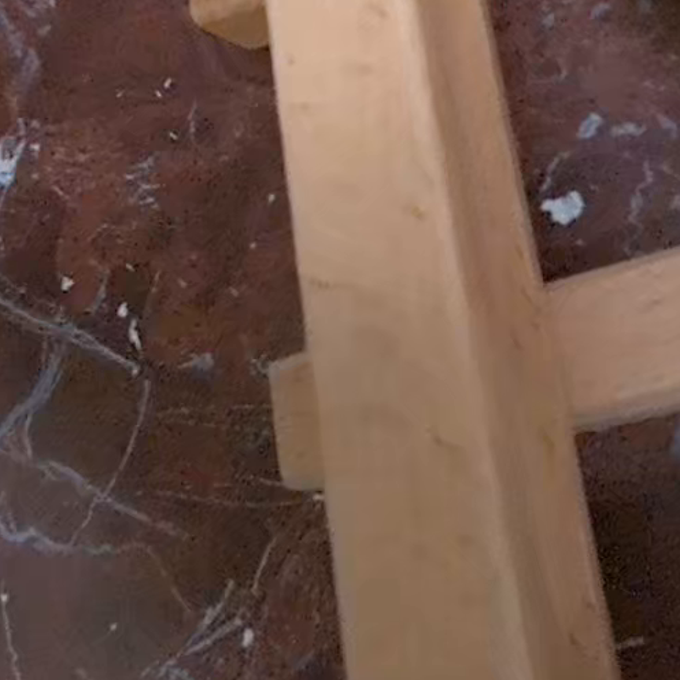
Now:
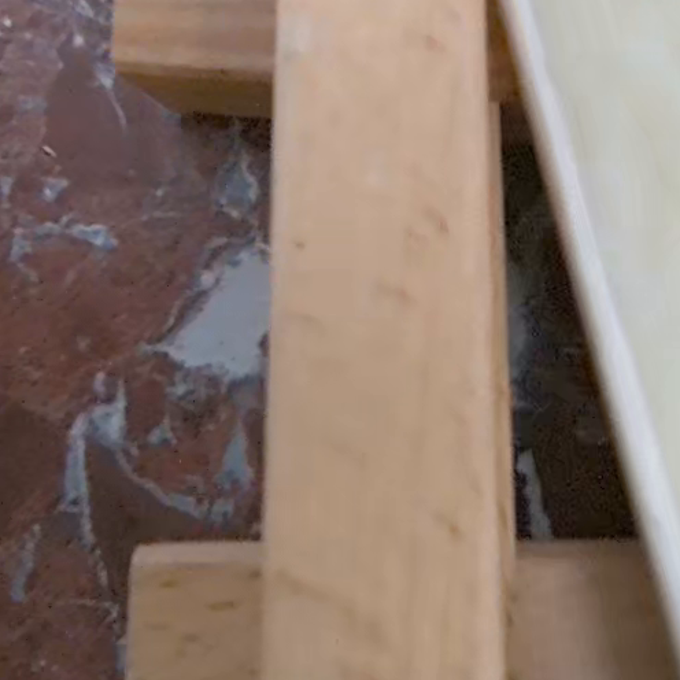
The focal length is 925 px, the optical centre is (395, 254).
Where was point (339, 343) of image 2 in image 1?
moved
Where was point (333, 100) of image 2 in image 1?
moved
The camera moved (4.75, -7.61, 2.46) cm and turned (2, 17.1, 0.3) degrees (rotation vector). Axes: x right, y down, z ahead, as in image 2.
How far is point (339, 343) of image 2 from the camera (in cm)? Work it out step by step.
In image 1: it moved, so can't triangulate
Depth ~ 7.8 cm
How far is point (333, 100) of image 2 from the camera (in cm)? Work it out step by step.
In image 1: it moved, so can't triangulate
Depth ~ 8.4 cm
